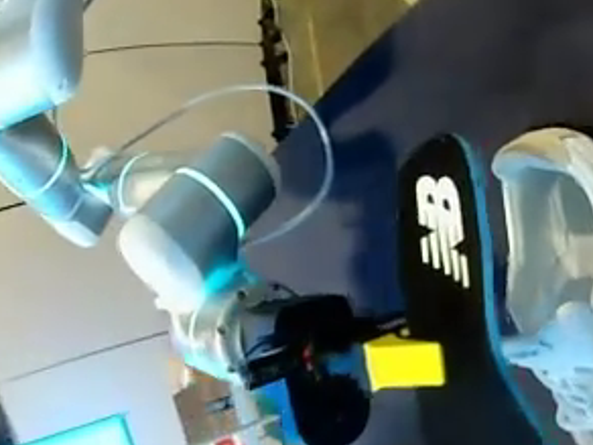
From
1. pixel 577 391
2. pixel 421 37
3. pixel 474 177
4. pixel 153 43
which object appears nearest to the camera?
pixel 474 177

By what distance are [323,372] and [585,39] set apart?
1.139ft

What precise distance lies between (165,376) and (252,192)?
1980mm

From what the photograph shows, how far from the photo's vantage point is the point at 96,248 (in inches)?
80.39

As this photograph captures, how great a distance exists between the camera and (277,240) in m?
0.906

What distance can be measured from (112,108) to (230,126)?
27.67 inches

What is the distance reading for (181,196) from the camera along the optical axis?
0.408 m

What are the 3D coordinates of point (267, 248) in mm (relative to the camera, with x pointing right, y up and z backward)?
(-66, -57, -963)

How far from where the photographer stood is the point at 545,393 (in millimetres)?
351

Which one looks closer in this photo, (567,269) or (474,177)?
(474,177)

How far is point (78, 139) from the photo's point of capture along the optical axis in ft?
6.759

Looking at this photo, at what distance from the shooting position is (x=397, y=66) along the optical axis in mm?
520

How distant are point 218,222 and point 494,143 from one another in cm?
28.0

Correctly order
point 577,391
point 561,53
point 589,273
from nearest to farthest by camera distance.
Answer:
point 577,391, point 589,273, point 561,53

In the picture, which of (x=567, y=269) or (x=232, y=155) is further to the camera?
(x=232, y=155)

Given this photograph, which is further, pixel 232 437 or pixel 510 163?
pixel 232 437

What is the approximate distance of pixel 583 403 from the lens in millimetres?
227

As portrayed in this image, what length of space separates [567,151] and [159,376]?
2237 millimetres

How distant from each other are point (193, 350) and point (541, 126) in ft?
1.298

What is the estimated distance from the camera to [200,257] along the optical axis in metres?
0.400

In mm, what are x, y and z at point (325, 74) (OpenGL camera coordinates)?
(114, 771, -2142)

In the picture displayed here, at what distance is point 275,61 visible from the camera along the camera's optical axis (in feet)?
8.553

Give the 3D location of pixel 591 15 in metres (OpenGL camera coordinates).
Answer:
(0.231, 0.201, -0.280)
